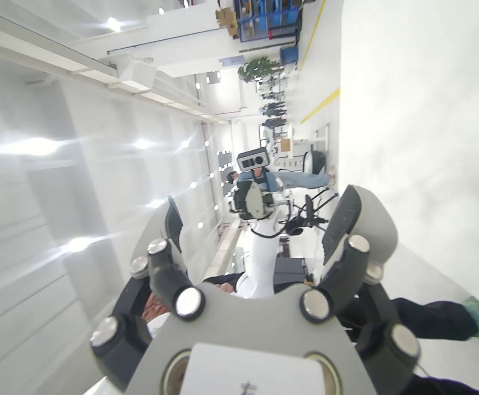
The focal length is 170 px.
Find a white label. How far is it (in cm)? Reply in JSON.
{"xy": [217, 369], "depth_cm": 4.2}
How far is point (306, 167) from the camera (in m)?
3.107
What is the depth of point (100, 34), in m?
4.453
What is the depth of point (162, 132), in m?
5.906
